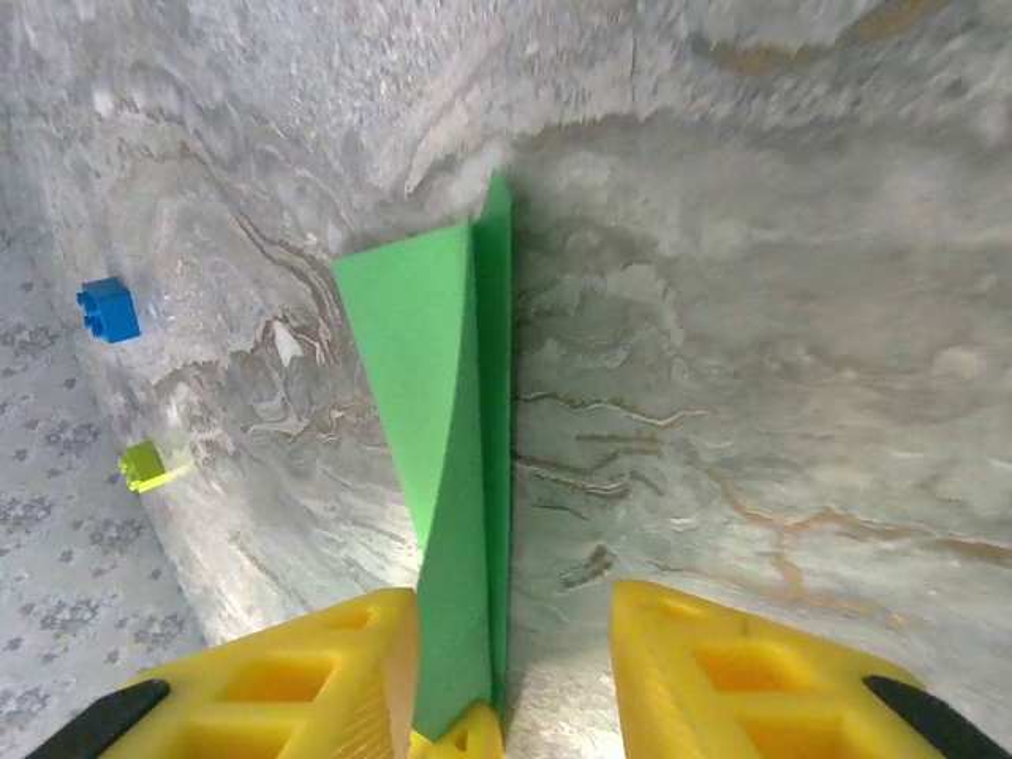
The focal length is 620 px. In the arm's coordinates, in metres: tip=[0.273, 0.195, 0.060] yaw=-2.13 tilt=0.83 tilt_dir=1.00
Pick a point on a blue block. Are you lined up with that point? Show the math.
Blue block: pixel (103, 299)
Spot straight below the gripper: (685, 491)
Gap right in the picture ≈ -0.392 m
Gap up in the picture ≈ -0.038 m, after correcting for the viewing angle (in raw pixels, the point is above the landing spot)
Picture right, in the arm's axes = (cos(yaw), sin(yaw)) = (cos(-2.13), sin(-2.13)) = (-0.531, -0.848)
Picture up, in the arm's axes = (-sin(yaw), cos(yaw)) = (0.848, -0.531)
Move = gap right × picture right + gap up × picture up = -0.392 × (-0.531, -0.848) + (-0.038) × (0.848, -0.531) = (0.176, 0.353) m
Goal = tip + move = (0.273, 0.195) + (0.176, 0.353) = (0.449, 0.548) m
Distance to move = √(0.176² + 0.353²) = 0.394 m
Lined up (within 0.02 m)? 0.394 ≥ 0.02, so no
